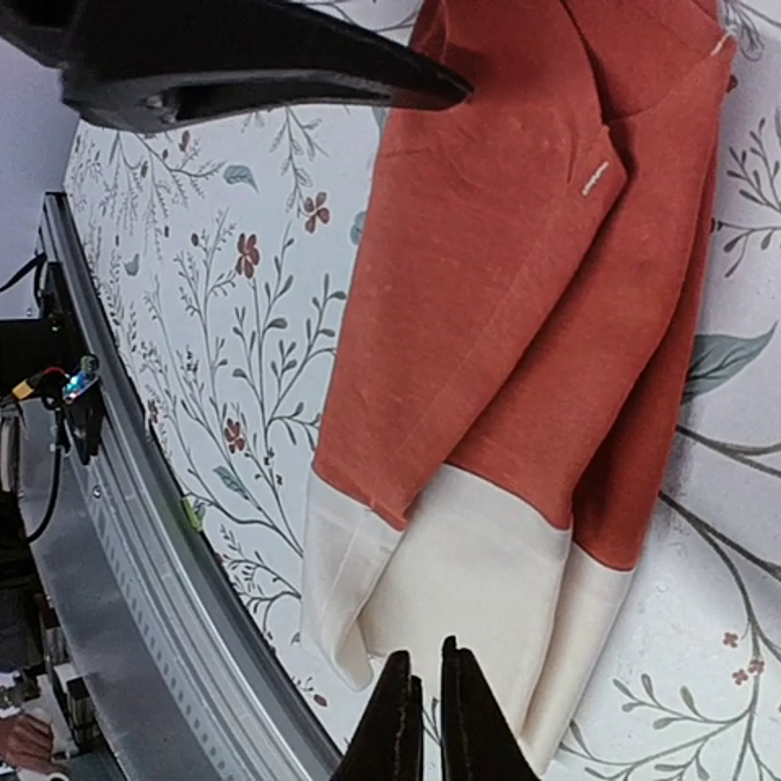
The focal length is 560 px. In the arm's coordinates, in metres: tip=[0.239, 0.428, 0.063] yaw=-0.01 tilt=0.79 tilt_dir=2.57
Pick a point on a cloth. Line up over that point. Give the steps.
Cloth: pixel (519, 332)
Spot straight below the gripper: (538, 598)
Offset right in the picture ≈ -0.005 m
Offset up in the picture ≈ 0.063 m
Picture right, in the arm's axes = (cos(yaw), sin(yaw)) = (cos(-0.01), sin(-0.01)) = (1.000, -0.010)
Picture up, in the arm's axes = (-sin(yaw), cos(yaw)) = (0.010, 1.000)
Move = offset right · picture right + offset up · picture up = -0.005 · (1.000, -0.010) + 0.063 · (0.010, 1.000) = (-0.004, 0.063) m
Target = tip + move = (0.239, 0.428) + (-0.004, 0.063) = (0.235, 0.491) m
Distance to move = √((-0.004)² + 0.063²) = 0.063 m
Already lined up (within 0.02 m)? 0.063 ≥ 0.02, so no
